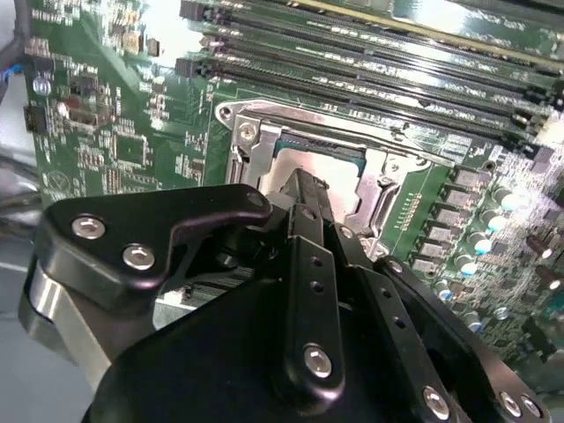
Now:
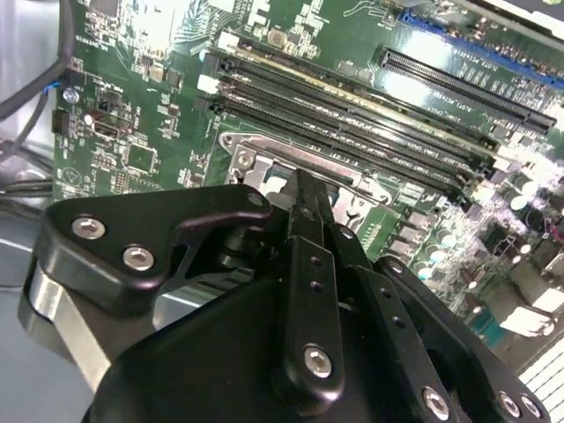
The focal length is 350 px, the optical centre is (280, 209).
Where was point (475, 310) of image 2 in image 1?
[552, 286]
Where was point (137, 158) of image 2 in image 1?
[127, 149]
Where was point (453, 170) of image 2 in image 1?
[507, 110]
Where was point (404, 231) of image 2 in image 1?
[451, 196]
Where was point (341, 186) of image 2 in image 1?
[367, 150]
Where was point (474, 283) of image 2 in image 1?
[548, 251]
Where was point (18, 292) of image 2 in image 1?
[13, 317]
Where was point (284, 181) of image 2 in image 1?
[297, 153]
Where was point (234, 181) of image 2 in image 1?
[239, 161]
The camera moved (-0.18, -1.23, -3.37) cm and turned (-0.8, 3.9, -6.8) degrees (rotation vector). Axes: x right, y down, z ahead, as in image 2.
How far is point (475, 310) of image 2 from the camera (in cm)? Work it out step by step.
Match in image 1: (552, 286)
Lens distortion: small
With the camera's turn undone = (552, 286) rotated by (0.8, -3.9, 6.8) degrees = (505, 306)
Disparity in x = 505 − 475 = 30 px
Pixels from centre = 505 − 280 = 225 px
Depth = (focal length × move right − pixels from centre × move ahead) ÷ disparity = (350 × (-0.18) − 225 × (-3.37)) ÷ 30 = (-63 − (-758.25)) ÷ 30 = 695.25 ÷ 30 = 23.2 cm
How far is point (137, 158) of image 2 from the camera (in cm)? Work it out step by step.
Match in image 1: (127, 149)
Lens distortion: small
With the camera's turn undone = (127, 149) rotated by (0.8, -3.9, 6.8) degrees = (106, 122)
Disparity in y = 122 − 158 = -36 px
Pixels from centre = 122 − 209 = -87 px
Depth = (focal length × move down − pixels from centre × move ahead) ÷ disparity = (350 × (-1.23) − (-87) × (-3.37)) ÷ (-36) = (-430.5 − 293.19) ÷ (-36) = -723.69 ÷ (-36) = 20.1 cm
